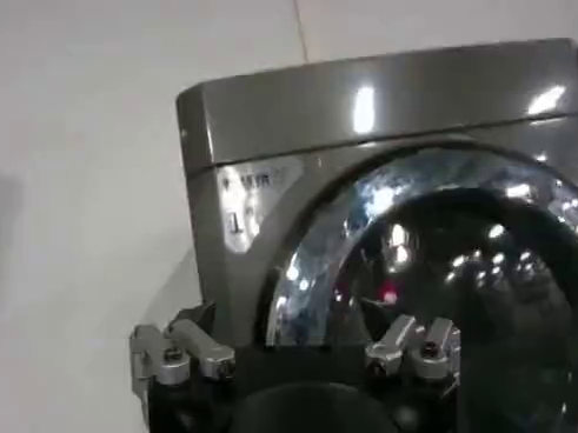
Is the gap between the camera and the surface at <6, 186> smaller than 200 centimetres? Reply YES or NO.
YES.
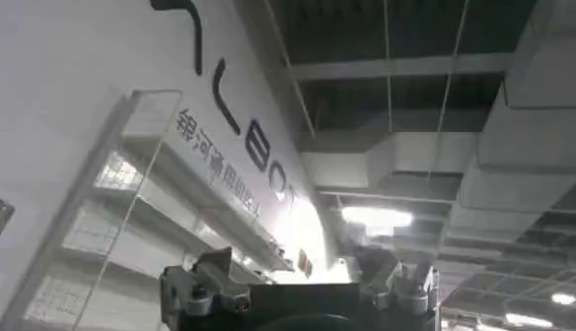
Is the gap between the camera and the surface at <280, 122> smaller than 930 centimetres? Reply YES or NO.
YES.
